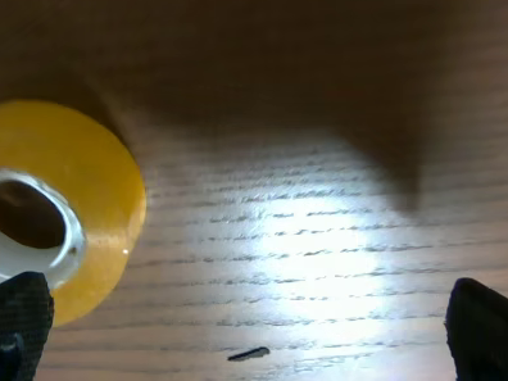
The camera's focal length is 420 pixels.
How far left/right must the TCP travel to sit in line with the tape seen at (13, 195)?
(A) left 2.4 inches
(B) right 2.4 inches
A

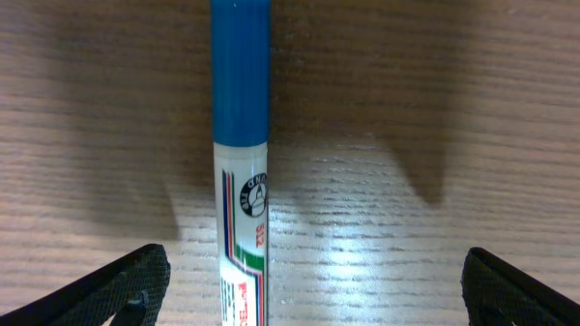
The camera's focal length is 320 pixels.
How far left/right must the TCP travel to sit in line with the pen seen at (239, 2)?
left 0.6 inches

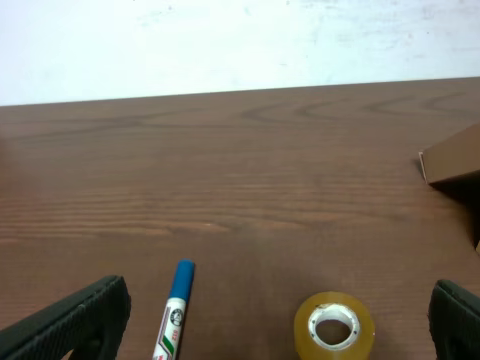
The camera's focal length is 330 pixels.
How far left/right must the TCP travel to sit in line with the tape seen at (330, 305)?
(A) left 1.6 inches
(B) right 1.6 inches
B

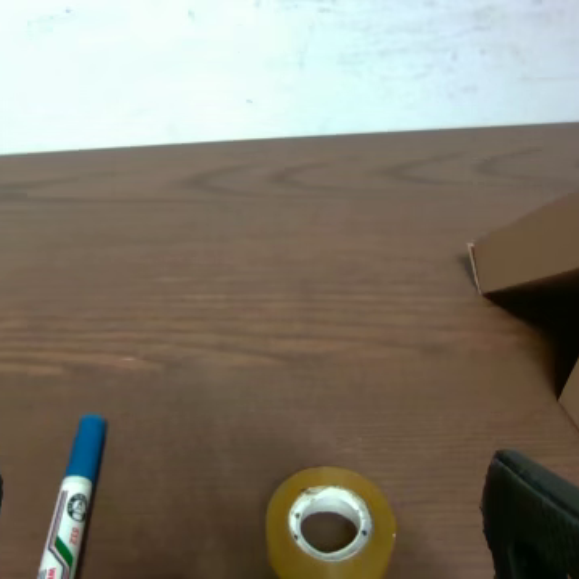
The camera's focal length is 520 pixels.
How far left/right must the TCP travel to sit in line with the blue marker seen at (60, 544)?
(A) left 3.0 inches
(B) right 3.0 inches
A

